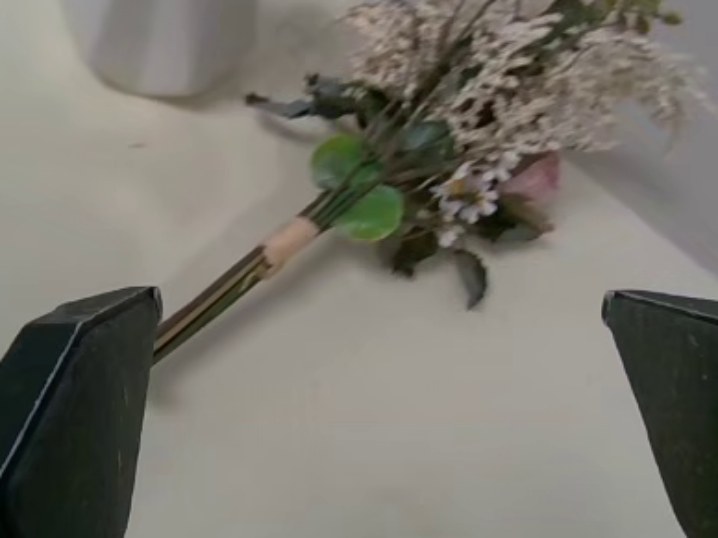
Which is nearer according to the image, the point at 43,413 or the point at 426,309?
the point at 43,413

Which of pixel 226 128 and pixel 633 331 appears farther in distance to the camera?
pixel 226 128

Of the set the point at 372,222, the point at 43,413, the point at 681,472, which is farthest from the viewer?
the point at 372,222

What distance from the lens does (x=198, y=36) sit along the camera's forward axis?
27.6 cm

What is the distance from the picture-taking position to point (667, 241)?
37.2cm

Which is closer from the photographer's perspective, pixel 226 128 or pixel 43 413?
pixel 43 413

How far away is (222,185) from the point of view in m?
0.290

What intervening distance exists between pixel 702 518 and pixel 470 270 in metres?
0.233

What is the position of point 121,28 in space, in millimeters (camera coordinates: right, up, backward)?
(-91, 92, -273)

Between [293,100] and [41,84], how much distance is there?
0.347 feet

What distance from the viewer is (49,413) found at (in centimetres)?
6.4

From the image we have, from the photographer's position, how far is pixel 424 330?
29.1 cm

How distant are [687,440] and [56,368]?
2.74 inches

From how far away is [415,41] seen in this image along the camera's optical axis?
0.288 meters

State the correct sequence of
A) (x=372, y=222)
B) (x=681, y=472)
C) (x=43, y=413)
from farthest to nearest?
(x=372, y=222), (x=681, y=472), (x=43, y=413)

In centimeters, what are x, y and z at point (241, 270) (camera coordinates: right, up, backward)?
(-4.0, -0.1, -25.0)

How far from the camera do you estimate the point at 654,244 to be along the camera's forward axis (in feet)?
1.201

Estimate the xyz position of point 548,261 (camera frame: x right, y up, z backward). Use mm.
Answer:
(85, 4, -334)

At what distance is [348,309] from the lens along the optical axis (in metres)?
0.284

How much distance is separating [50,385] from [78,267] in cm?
19.7

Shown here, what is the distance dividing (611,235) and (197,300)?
0.212 metres

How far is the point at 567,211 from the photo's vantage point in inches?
13.90
